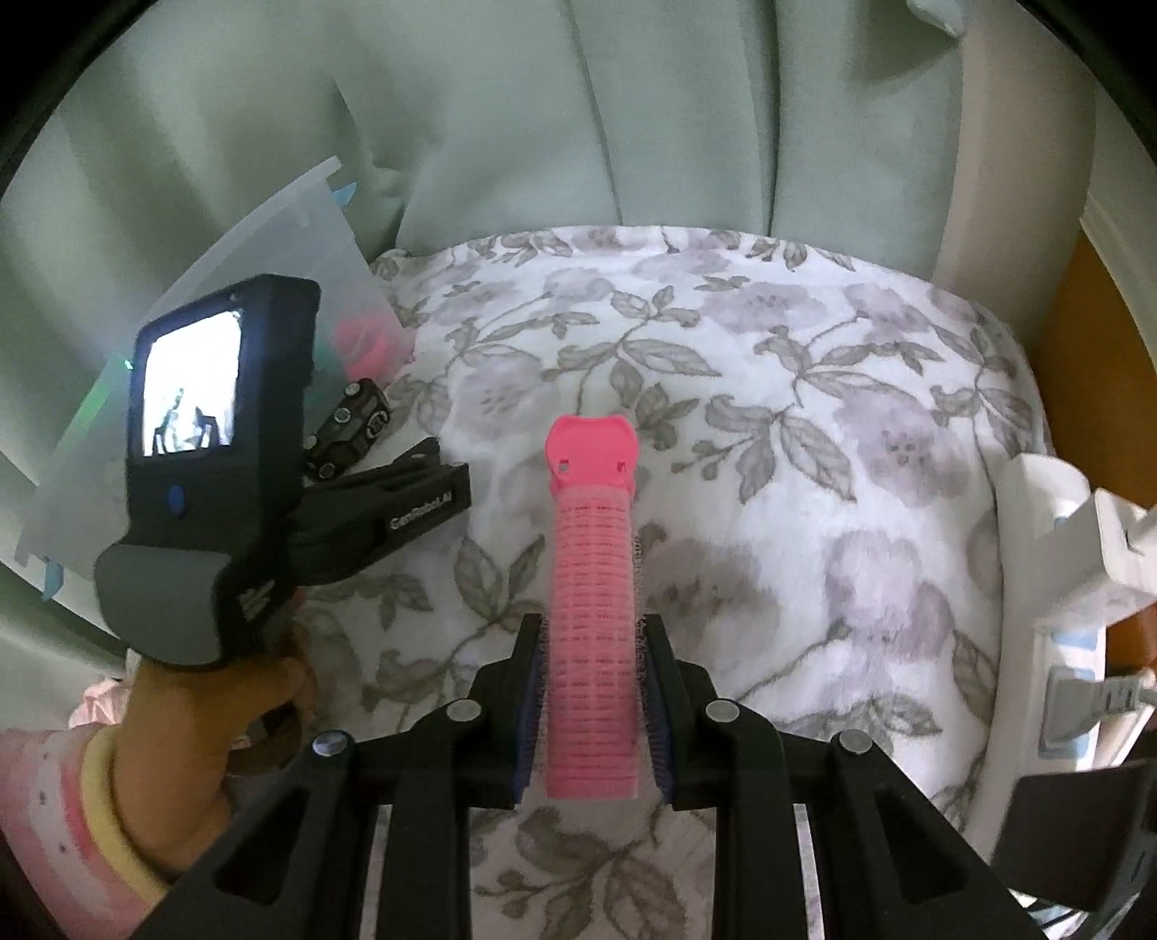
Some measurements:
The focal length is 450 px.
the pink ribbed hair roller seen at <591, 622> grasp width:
0.8 in
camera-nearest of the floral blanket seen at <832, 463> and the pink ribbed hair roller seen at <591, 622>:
the pink ribbed hair roller
